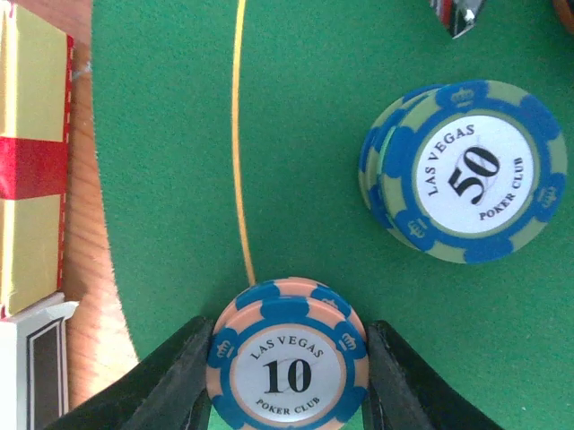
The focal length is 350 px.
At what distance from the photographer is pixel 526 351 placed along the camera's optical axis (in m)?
0.10

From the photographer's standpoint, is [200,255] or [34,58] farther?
[200,255]

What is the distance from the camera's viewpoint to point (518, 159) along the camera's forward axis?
0.07 metres

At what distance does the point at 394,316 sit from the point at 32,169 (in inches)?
3.73

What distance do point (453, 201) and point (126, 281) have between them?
0.276 feet

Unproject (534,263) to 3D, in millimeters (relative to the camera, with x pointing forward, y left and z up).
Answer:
(93, -66, -13)

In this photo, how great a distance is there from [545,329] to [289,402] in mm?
73

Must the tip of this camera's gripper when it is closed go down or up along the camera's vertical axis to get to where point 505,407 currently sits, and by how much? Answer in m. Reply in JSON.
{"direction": "down", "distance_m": 0.021}

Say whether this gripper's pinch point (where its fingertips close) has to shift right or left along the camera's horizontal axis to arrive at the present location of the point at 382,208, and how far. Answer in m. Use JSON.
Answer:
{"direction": "right", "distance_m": 0.021}

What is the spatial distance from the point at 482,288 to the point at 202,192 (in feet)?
0.26

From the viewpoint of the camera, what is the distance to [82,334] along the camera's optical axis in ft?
0.32

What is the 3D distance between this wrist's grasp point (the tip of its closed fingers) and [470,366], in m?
0.05

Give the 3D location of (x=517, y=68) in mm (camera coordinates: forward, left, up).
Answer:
(85, -56, 36)

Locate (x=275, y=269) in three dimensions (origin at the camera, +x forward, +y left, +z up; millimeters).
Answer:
(93, 3, -14)

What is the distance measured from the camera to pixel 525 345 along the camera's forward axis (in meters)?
0.10

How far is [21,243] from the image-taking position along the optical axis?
0.08 metres

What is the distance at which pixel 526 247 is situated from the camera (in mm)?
92

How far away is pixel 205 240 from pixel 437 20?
79 mm

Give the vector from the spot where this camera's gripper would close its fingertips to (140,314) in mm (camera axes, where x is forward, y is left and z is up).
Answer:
(0, 41, 6)

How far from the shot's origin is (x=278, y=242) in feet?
0.30

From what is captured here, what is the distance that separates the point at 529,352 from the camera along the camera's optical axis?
9.6 cm

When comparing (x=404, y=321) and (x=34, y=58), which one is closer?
(x=34, y=58)

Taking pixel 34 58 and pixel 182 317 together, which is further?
pixel 182 317

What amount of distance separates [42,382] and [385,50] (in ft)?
0.39

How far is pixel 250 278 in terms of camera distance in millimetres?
93
